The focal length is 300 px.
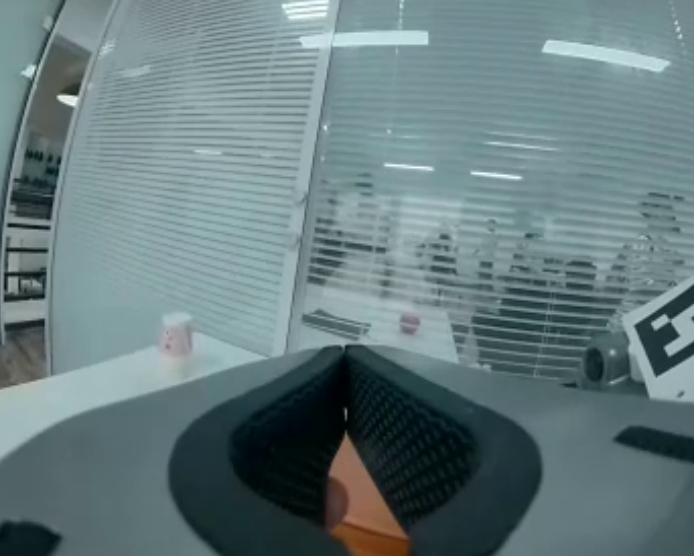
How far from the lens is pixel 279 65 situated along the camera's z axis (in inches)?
25.36

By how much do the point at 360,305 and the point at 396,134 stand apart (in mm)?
373

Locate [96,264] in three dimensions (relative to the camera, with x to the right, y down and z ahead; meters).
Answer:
(-0.848, -0.004, 0.874)

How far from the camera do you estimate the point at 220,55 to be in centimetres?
68.6

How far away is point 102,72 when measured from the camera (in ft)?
2.712

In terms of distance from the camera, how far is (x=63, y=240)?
3.043ft

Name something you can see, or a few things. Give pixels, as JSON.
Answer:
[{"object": "box", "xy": [368, 540]}]

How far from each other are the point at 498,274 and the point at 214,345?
0.635m

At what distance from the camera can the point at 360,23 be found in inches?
22.70

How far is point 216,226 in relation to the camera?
2.387 feet

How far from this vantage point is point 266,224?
2.264 feet

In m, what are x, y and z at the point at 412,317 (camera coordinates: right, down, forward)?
(0.134, 0.083, 0.635)

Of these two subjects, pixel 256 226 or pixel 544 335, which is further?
pixel 256 226

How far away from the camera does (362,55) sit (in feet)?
1.928

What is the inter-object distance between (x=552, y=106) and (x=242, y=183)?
0.732 meters

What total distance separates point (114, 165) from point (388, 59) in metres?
0.929
